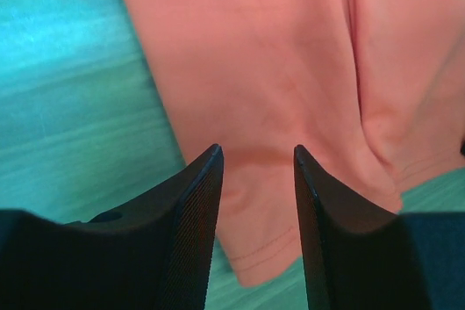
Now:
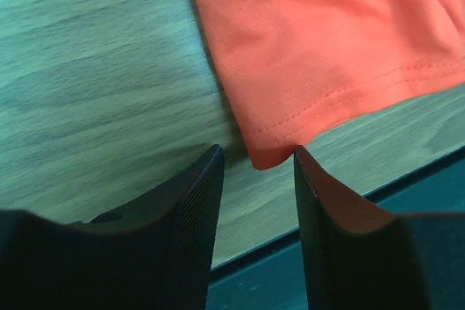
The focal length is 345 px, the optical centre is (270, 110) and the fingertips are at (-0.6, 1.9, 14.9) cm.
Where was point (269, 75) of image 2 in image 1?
[245, 217]
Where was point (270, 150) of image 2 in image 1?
[248, 271]
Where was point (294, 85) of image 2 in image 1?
[263, 223]
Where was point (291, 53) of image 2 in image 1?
[258, 201]
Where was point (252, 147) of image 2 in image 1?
[237, 269]
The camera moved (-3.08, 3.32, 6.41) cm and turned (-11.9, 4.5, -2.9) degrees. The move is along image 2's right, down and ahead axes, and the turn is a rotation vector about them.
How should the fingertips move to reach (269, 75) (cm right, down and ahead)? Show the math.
Same point in image 1: (245, 217)
Lens distortion: small
With the camera's turn undone = (245, 217) rotated by (11.9, -4.5, 2.9) degrees = (216, 141)
Disparity in y = 141 − 75 = 66 px
Pixels from centre = 141 − 110 = 31 px
Depth = (focal length × move down − pixels from centre × move ahead) ÷ disparity = (345 × 3.32 − 31 × 6.41) ÷ 66 = (1145.4 − 198.71) ÷ 66 = 946.69 ÷ 66 = 14.3 cm
Right of the camera = (x − centre x) × depth ÷ focal length = (269 − 270) × 14.3 ÷ 345 = 0.0 cm
Down from the camera = (y − centre y) × depth ÷ focal length = (75 − 110) × 14.3 ÷ 345 = -1.5 cm
From the fingertips = (right, down, depth) − fingertips = (0.0, -1.5, 14.3) − (-0.6, 1.9, 14.9) = (0.6, -3.4, -0.6) cm
Is that point where the fingertips would close? no
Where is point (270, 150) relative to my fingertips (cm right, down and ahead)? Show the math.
Same point in image 1: (248, 271)
Lens distortion: small
With the camera's turn undone = (248, 271) rotated by (11.9, -4.5, 2.9) degrees = (217, 189)
Disparity in x = 217 − 270 = -53 px
Pixels from centre = 217 − 270 = -53 px
Depth = (focal length × move right − pixels from centre × move ahead) ÷ disparity = (345 × (-3.08) − (-53) × 6.41) ÷ (-53) = (-1062.6 − (-339.73)) ÷ (-53) = -722.87 ÷ (-53) = 13.6 cm
Right of the camera = (x − centre x) × depth ÷ focal length = (270 − 270) × 13.6 ÷ 345 = 0.0 cm
Down from the camera = (y − centre y) × depth ÷ focal length = (150 − 110) × 13.6 ÷ 345 = 1.6 cm
From the fingertips = (right, down, depth) − fingertips = (0.0, 1.6, 13.6) − (-0.6, 1.9, 14.9) = (0.6, -0.3, -1.3) cm
Is that point where the fingertips would close? maybe
